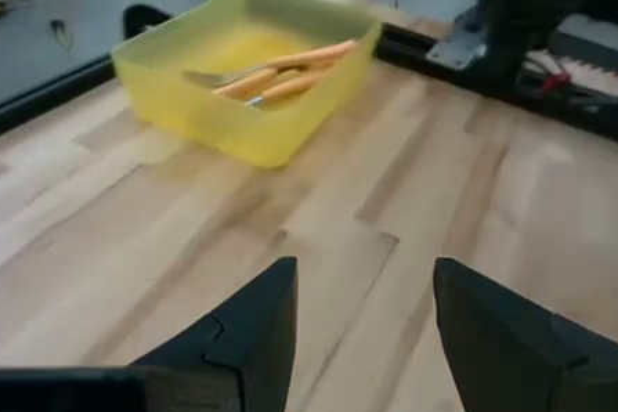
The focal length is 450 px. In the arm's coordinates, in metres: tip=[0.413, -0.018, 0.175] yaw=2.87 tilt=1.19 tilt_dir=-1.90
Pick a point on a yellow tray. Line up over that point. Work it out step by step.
Yellow tray: at (242, 132)
Going straight down, the gripper lands: below the picture
Offset right in the picture ≈ -0.064 m
Offset up in the picture ≈ 0.260 m
Picture right, in the arm's axes = (cos(yaw), sin(yaw)) = (cos(2.87), sin(2.87)) = (-0.963, 0.268)
Picture up, in the arm's axes = (-sin(yaw), cos(yaw)) = (-0.268, -0.963)
Move = offset right × picture right + offset up × picture up = -0.064 × (-0.963, 0.268) + 0.260 × (-0.268, -0.963) = (-0.008, -0.268) m
Goal = tip + move = (0.413, -0.018) + (-0.008, -0.268) = (0.405, -0.286) m
Distance to move = √((-0.008)² + (-0.268)²) = 0.268 m
Lined up before moving (within 0.02 m)? 0.268 ≥ 0.02, so no
